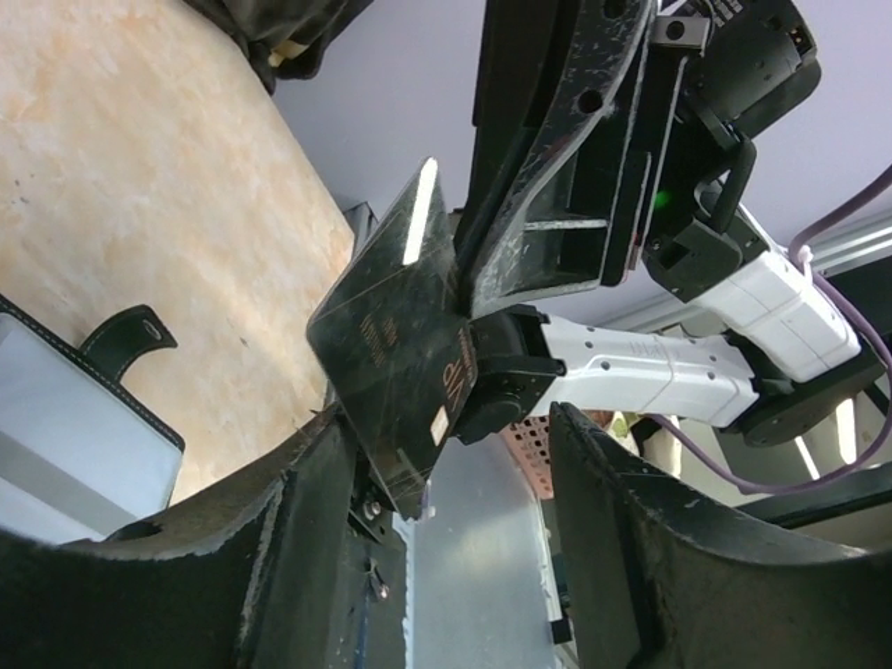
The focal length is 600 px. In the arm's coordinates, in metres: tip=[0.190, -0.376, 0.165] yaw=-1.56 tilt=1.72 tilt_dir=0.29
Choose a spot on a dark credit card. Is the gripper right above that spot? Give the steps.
Dark credit card: pixel (393, 349)
Spot straight below the gripper: (409, 430)
Offset right in the picture ≈ -0.024 m
Offset up in the picture ≈ -0.003 m
Picture right, in the arm's axes = (cos(yaw), sin(yaw)) = (cos(-1.56), sin(-1.56)) = (0.011, -1.000)
Picture up, in the arm's axes = (-sin(yaw), cos(yaw)) = (1.000, 0.011)
Move = offset right × picture right + offset up × picture up = -0.024 × (0.011, -1.000) + (-0.003) × (1.000, 0.011) = (-0.003, 0.024) m
Target = tip + move = (0.190, -0.376) + (-0.003, 0.024) = (0.187, -0.352) m
Distance to move = √((-0.003)² + 0.024²) = 0.024 m
Lined up (within 0.02 m)? 0.024 ≥ 0.02, so no
